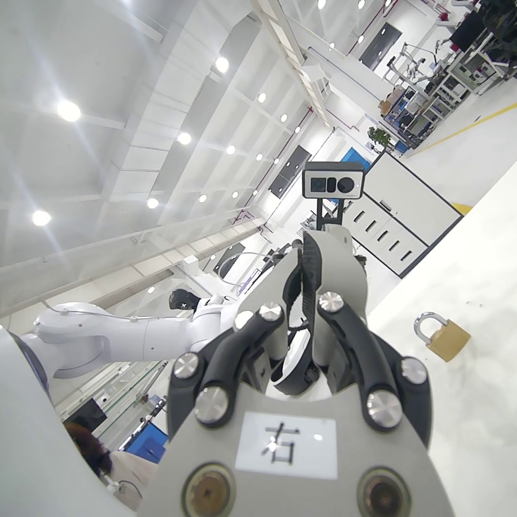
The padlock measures 0.044 meters across.
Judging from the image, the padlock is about 0.065 meters long.
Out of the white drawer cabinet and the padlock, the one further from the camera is the white drawer cabinet.
